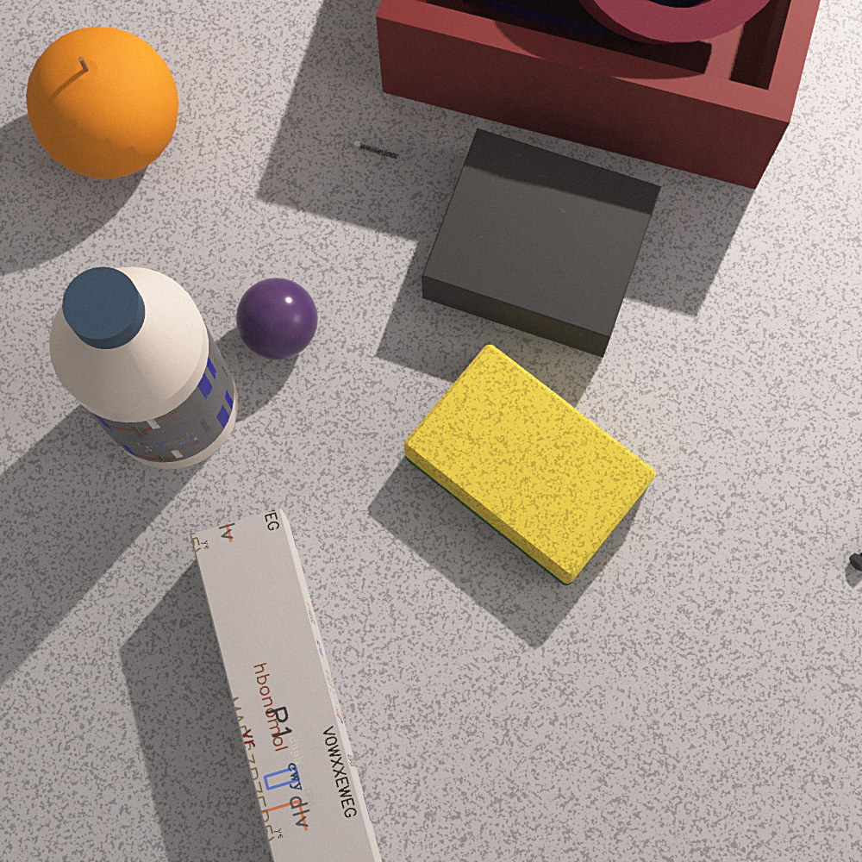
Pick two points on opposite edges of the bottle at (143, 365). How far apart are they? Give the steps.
Actual size ~ 6.3 cm
Edge pixels: (90, 414), (200, 314)
Apparent size = sqrt((200 - 90)**2 + (414 - 314)**2) = 149 px
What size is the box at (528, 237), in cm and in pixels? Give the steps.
Actual size ~ 9.5 cm
Edge pixels: (447, 210), (631, 272)
Apparent size = sqrt((631 - 447)**2 + (272 - 210)**2) = 194 px
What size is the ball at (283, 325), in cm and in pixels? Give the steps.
Actual size ~ 3.9 cm
Edge pixels: (248, 289), (305, 347)
Apparent size = sqrt((305 - 248)**2 + (347 - 289)**2) = 81 px
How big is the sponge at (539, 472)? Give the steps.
Actual size ~ 10.2 cm
Edge pixels: (444, 396), (612, 530)
Apparent size = sqrt((612 - 444)**2 + (530 - 396)**2) = 215 px
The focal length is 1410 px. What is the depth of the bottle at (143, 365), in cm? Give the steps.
Depth = focal length * actual size / apparent size = 1410 * 6.3 / 149 = 59.6 cm
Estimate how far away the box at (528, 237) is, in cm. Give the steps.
Depth = focal length * actual size / apparent size = 1410 * 9.5 / 194 = 69.0 cm
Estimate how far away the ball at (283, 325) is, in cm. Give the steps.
Depth = focal length * actual size / apparent size = 1410 * 3.9 / 81 = 67.9 cm
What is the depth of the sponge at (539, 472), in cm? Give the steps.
Depth = focal length * actual size / apparent size = 1410 * 10.2 / 215 = 66.9 cm
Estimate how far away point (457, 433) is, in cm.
66.9
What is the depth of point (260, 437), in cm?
69.6
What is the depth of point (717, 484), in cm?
68.8
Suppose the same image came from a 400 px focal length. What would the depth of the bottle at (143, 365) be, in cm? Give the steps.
Depth = focal length * actual size / apparent size = 400 * 6.3 / 149 = 16.9 cm
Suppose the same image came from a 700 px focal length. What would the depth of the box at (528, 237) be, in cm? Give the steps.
Depth = focal length * actual size / apparent size = 700 * 9.5 / 194 = 34.3 cm
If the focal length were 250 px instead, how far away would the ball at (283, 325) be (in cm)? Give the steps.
Depth = focal length * actual size / apparent size = 250 * 3.9 / 81 = 12.0 cm
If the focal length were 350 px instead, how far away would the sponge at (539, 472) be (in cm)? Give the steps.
Depth = focal length * actual size / apparent size = 350 * 10.2 / 215 = 16.6 cm
